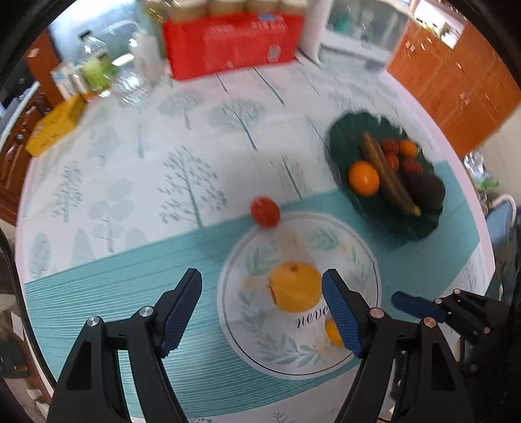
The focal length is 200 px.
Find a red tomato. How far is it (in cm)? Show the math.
Pixel: (264, 210)
Edge pixels: (250, 212), (280, 212)
Apparent size = 280 - 250 = 30 px
Physical size: about 3.2 cm
Distance = focal length * physical size / apparent size = 200 * 3.2 / 30 = 21.3 cm
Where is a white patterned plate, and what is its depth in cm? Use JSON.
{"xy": [283, 344], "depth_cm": 18.9}
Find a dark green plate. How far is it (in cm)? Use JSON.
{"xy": [346, 132], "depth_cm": 27.3}
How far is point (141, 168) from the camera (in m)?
0.244
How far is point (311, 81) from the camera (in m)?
0.346
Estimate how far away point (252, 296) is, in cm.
20.4
